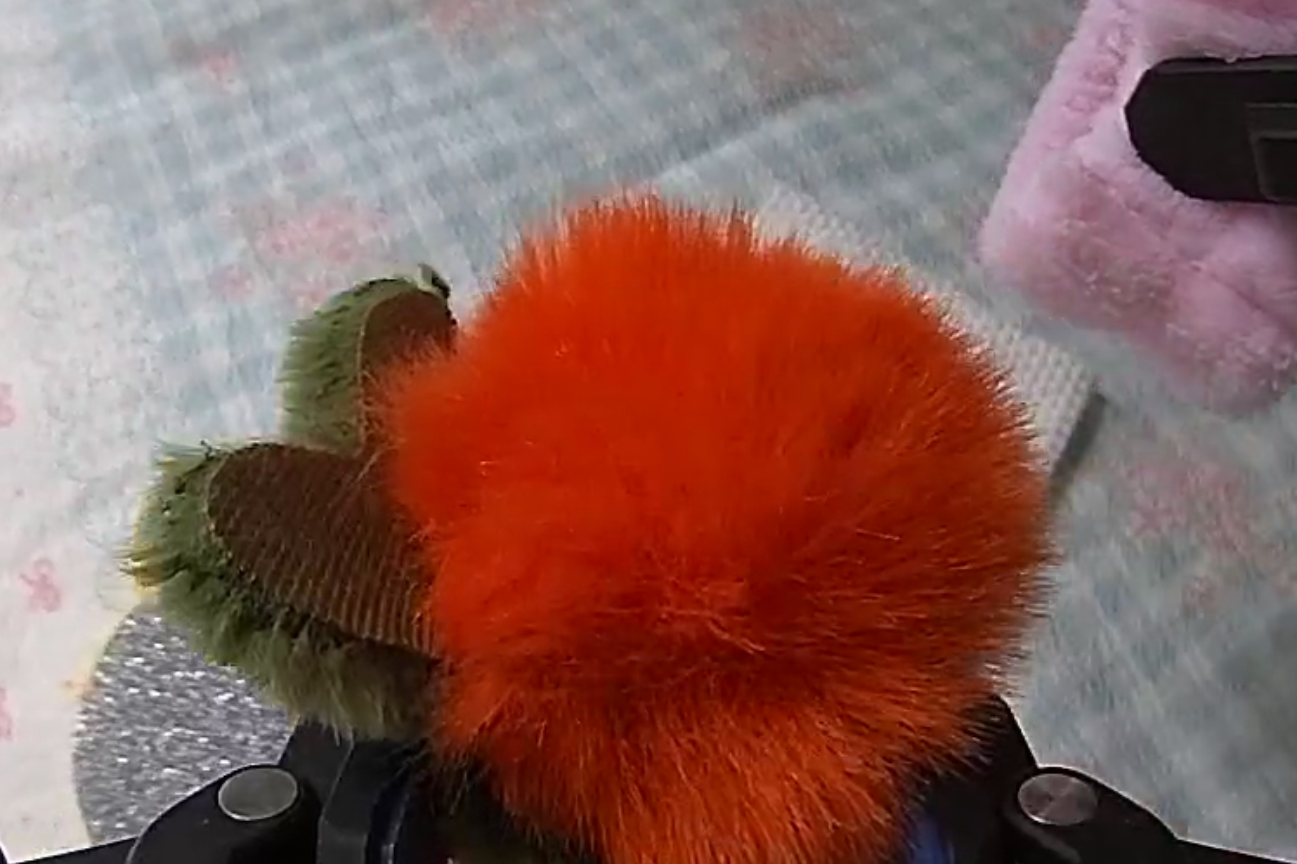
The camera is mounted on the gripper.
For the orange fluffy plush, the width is 5.6 cm.
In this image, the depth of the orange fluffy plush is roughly 8.0 cm.
